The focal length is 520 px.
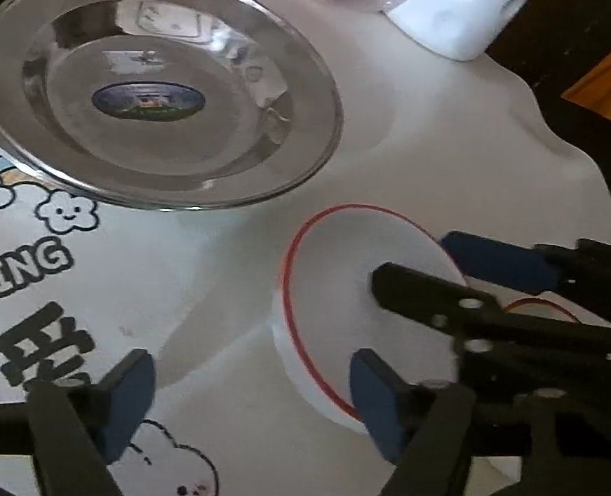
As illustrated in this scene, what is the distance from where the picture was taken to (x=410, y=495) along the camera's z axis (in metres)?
0.06

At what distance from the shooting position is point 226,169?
20.5 cm

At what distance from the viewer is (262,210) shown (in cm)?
22.7

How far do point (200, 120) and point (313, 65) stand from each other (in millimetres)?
62

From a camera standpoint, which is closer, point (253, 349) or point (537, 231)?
point (253, 349)

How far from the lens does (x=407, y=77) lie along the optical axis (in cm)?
34.6

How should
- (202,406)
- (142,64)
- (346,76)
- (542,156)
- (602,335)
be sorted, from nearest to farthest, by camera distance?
(602,335), (202,406), (142,64), (346,76), (542,156)

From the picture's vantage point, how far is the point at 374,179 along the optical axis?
0.27 metres

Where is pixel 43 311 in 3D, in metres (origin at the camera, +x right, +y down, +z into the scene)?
(-0.087, 0.022, 0.160)

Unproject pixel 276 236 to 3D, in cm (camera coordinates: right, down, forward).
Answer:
(-1.2, -0.5, 22.4)

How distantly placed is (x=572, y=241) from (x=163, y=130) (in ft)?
0.94

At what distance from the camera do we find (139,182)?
17.4 centimetres

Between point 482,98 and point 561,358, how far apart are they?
0.977ft

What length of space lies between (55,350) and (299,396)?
0.09 metres

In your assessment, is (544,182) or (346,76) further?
(544,182)

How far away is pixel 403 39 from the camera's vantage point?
1.232 feet

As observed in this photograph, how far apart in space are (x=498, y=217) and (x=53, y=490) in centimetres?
30.0

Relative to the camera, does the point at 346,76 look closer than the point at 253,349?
No

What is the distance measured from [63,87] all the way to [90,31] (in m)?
0.04

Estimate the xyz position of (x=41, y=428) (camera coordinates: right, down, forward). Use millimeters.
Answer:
(-43, 30, 75)

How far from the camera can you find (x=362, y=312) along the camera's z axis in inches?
7.20

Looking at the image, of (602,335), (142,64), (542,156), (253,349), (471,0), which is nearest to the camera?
(602,335)

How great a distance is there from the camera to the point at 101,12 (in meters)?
0.22
